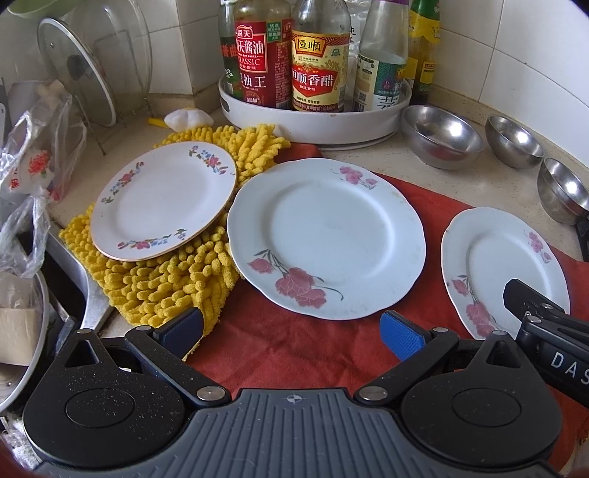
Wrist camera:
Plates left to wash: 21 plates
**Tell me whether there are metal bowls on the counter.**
Yes, there are.

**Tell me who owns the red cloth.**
I can't tell who owns the red cloth from the photo.

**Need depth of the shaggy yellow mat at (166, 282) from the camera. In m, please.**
0.200 meters

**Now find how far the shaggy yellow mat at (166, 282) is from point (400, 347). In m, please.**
0.174 meters

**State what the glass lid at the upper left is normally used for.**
It is normally used to cover a pot or pan while cooking.

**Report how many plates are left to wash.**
There are 21 plates left to wash.

